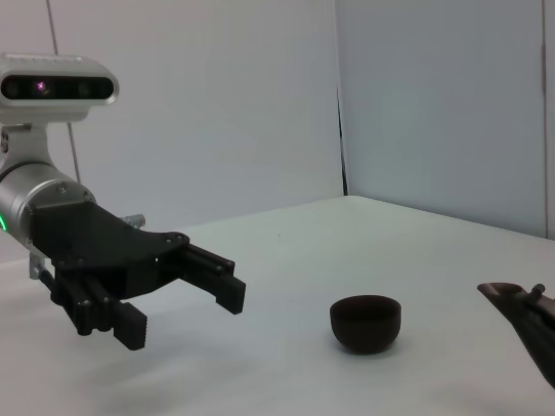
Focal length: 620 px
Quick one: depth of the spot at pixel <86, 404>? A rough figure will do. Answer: 16 inches
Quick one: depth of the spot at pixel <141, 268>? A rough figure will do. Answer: 15 inches
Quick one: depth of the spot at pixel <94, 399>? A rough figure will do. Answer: 16 inches
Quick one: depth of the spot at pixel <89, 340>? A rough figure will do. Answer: 20 inches
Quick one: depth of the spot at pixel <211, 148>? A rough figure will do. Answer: 34 inches
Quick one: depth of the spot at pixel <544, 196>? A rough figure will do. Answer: 26 inches
